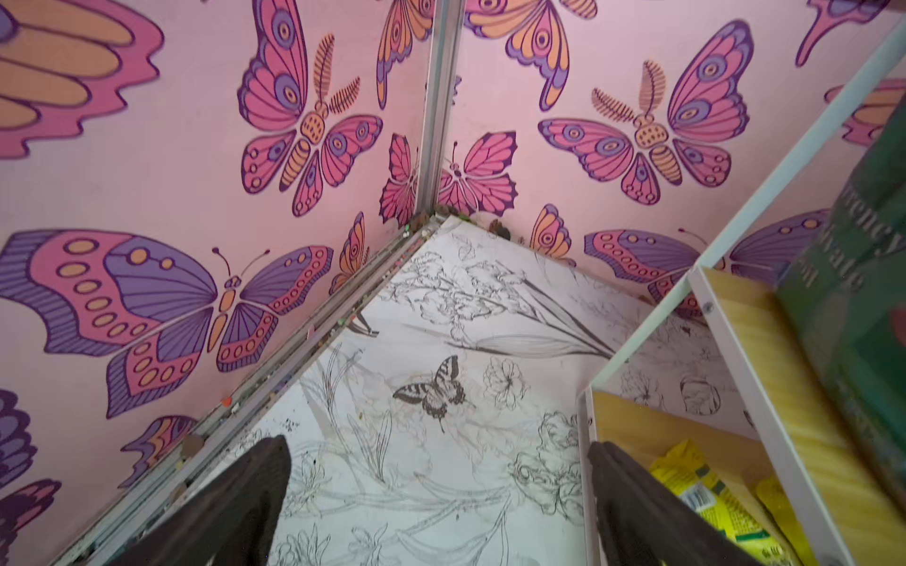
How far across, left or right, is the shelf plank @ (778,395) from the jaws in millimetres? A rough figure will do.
Right: 172 mm
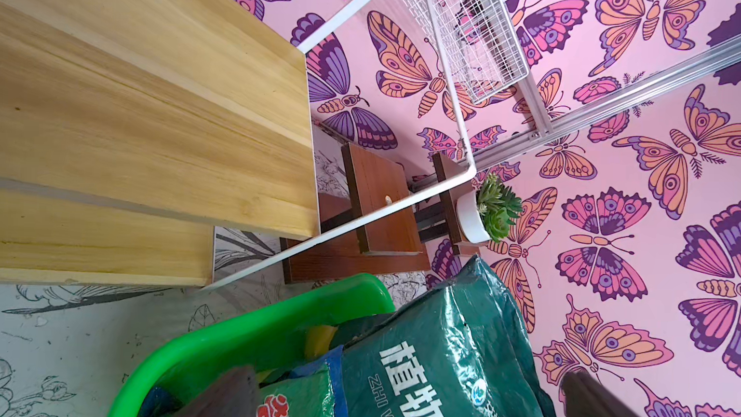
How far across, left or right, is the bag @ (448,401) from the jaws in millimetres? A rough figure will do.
Right: 30 mm
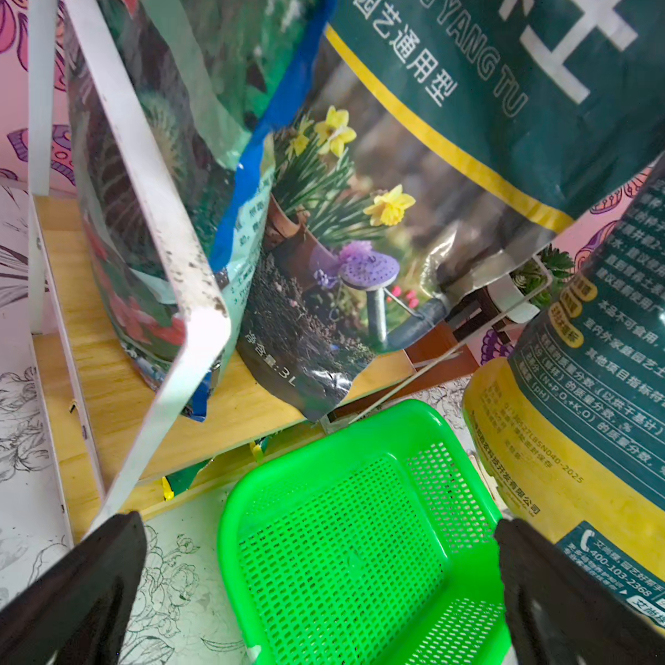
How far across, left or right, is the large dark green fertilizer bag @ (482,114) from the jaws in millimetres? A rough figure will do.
Right: 70 mm
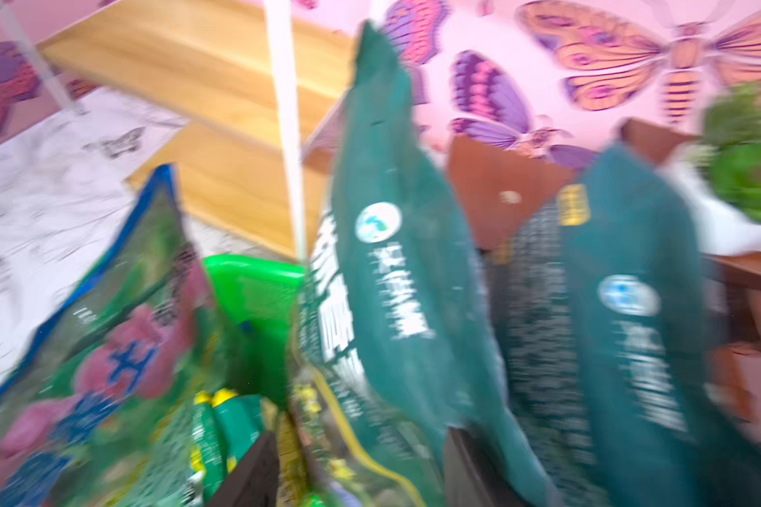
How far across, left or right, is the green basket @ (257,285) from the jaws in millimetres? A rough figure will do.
Left: 125 mm
